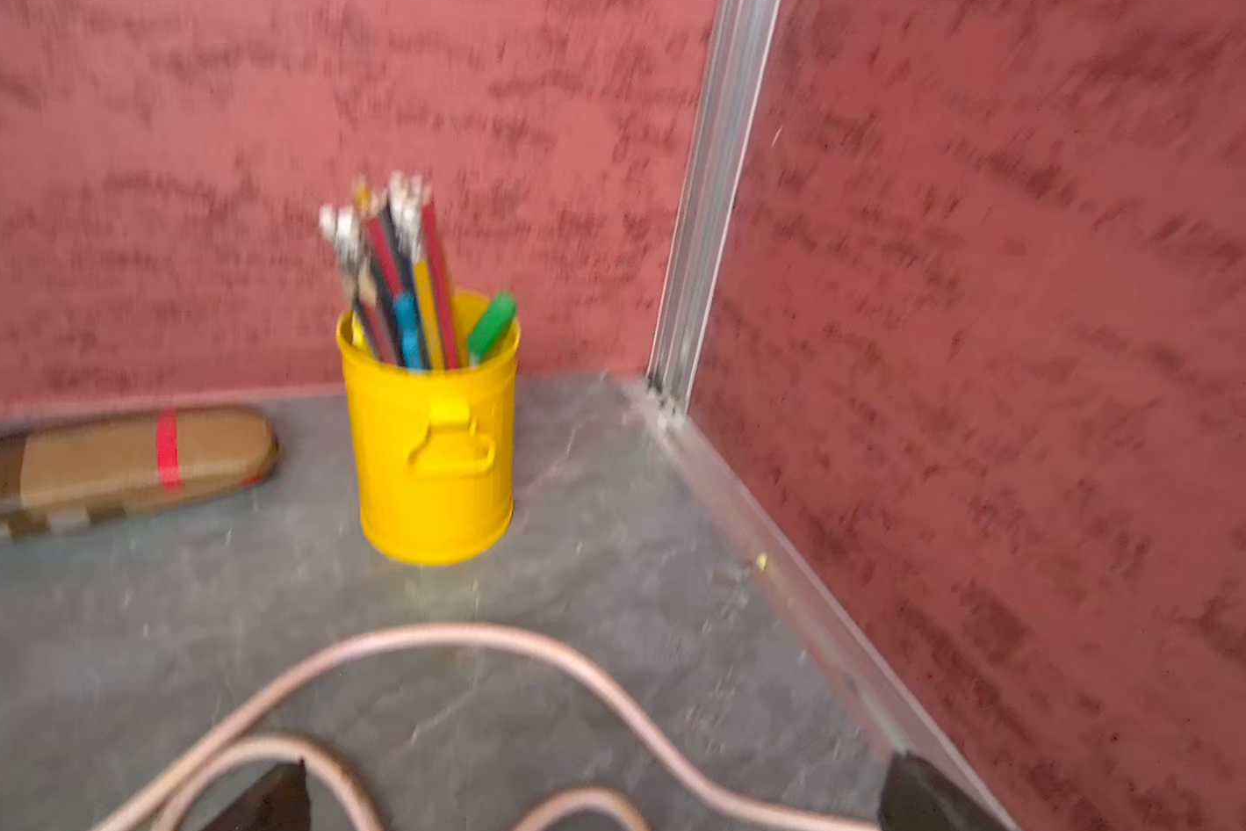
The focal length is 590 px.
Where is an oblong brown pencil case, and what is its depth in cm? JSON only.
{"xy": [104, 470], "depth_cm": 32.0}
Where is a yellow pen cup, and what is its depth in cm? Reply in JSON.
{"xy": [435, 455], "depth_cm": 29.6}
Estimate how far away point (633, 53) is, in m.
0.430
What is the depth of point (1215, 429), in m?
0.224
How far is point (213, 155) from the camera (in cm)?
37.3
